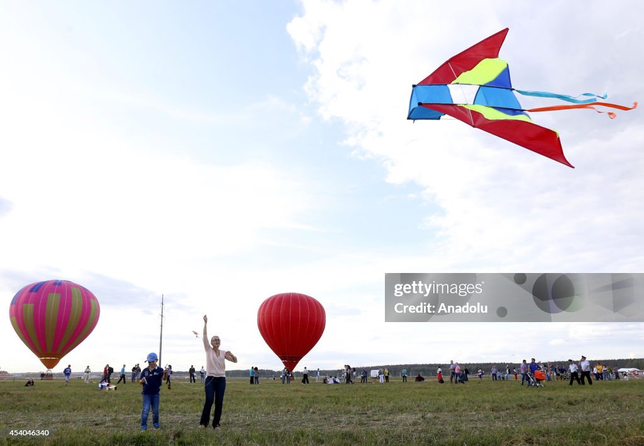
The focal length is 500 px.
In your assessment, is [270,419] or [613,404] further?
[613,404]

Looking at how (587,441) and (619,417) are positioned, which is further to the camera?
(619,417)

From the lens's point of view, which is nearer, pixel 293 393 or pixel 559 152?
pixel 559 152

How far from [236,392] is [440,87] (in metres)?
19.2

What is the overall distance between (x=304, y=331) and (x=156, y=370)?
3344cm

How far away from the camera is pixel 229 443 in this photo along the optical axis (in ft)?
30.9

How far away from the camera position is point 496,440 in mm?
9562

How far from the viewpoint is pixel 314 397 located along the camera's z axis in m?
20.2

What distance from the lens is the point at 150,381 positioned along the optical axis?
1202cm

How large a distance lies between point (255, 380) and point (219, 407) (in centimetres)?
3532

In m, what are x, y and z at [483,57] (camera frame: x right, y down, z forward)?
(4.11, -4.20, 12.76)

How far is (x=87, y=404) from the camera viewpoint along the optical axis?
17906 mm

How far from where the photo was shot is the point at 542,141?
11250 millimetres

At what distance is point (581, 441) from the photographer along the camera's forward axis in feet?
30.6

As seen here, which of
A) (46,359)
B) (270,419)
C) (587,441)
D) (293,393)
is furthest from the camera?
(46,359)

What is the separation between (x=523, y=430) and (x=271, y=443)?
5127 mm

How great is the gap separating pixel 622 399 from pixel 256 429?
529 inches

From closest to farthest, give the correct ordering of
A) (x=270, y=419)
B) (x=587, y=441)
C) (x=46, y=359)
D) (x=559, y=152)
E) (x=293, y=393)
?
(x=587, y=441) < (x=559, y=152) < (x=270, y=419) < (x=293, y=393) < (x=46, y=359)

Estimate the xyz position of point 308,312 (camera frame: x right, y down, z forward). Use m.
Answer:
(-1.21, 8.02, 45.19)

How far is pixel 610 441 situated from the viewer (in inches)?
361

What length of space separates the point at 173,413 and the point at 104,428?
3512 mm

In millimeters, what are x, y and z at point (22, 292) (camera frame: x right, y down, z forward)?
(-28299, 6592, 47500)

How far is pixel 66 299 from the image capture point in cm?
4666
